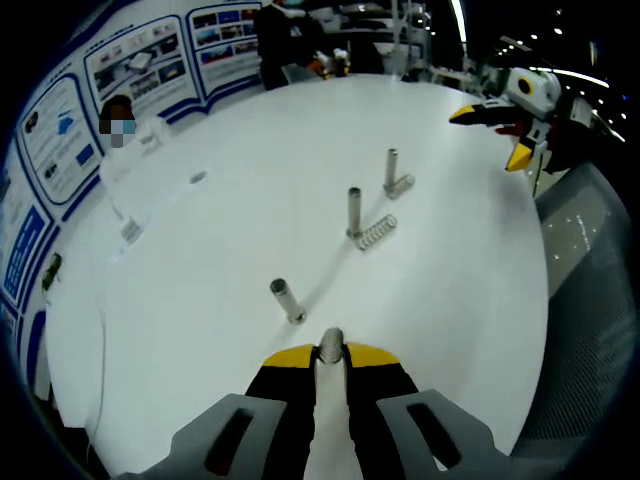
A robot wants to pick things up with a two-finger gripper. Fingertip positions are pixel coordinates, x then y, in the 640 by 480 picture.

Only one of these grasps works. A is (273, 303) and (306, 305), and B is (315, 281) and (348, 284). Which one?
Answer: A

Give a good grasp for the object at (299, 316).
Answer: [[286, 324], [290, 285]]

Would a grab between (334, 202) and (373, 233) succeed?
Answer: Yes

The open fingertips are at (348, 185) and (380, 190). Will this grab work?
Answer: No

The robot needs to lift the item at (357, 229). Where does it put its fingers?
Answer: [[336, 233], [378, 208]]

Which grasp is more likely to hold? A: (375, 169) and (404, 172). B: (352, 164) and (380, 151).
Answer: A

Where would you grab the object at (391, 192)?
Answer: [[380, 182], [406, 165]]

